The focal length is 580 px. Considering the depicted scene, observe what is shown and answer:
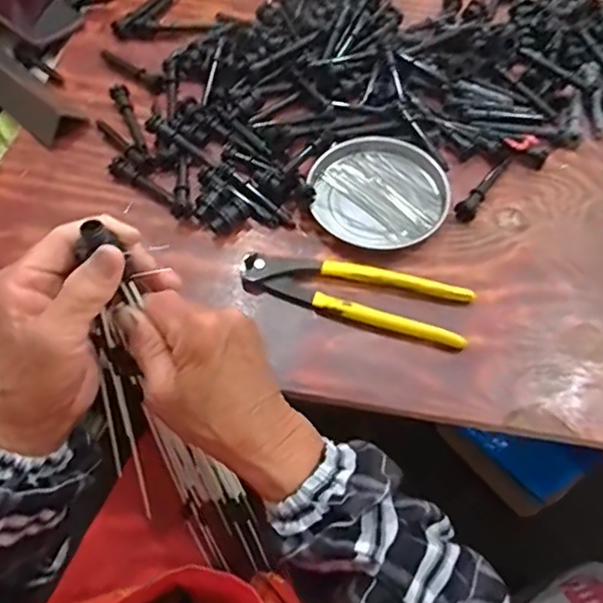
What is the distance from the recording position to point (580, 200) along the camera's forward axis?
0.576 meters

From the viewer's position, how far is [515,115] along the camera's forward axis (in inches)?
24.52

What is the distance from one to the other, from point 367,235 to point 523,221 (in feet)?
0.504

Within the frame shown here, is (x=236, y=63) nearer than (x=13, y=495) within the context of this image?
No

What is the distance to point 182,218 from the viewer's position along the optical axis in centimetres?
56.5

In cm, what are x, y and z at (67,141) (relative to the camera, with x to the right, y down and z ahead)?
(-24.8, -16.9, 61.9)

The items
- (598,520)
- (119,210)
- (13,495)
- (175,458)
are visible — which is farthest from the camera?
(598,520)

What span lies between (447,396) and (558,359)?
0.338ft

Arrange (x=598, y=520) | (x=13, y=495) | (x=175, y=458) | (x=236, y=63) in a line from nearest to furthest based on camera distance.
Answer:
(x=13, y=495) < (x=175, y=458) < (x=236, y=63) < (x=598, y=520)

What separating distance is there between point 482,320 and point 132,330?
0.309 m

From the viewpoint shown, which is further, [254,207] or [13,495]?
[254,207]

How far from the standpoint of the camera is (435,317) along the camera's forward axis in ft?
1.695

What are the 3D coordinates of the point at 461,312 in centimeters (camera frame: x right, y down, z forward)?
(14.1, 1.0, 51.8)

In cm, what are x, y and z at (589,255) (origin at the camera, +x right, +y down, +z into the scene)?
(26.9, -4.3, 54.7)

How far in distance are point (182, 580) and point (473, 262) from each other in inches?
15.14

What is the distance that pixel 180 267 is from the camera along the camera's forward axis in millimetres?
548

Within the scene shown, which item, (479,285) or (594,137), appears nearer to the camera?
(479,285)

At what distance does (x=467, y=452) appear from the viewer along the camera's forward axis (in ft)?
3.686

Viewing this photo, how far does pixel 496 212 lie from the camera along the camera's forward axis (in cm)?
57.1

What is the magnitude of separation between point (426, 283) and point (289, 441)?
9.66 inches

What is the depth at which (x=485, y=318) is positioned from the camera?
1.686 feet

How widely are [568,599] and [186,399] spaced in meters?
0.598

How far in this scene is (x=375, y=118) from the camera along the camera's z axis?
61.3 cm
